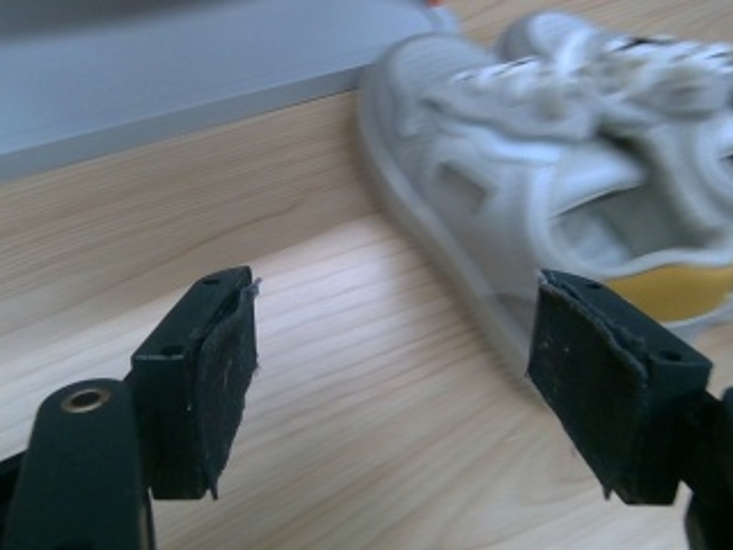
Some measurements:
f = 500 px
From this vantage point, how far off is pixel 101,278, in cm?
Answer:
Close to 16.9 cm.
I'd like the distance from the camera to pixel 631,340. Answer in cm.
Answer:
Pixel 631,340 sits about 7.1 cm away.
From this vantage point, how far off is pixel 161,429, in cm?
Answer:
6.7 cm, roughly.
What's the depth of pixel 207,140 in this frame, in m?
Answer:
Roughly 0.207 m from the viewpoint.
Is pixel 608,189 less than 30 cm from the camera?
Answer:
yes
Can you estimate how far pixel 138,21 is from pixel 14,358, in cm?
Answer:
About 16.2 cm.
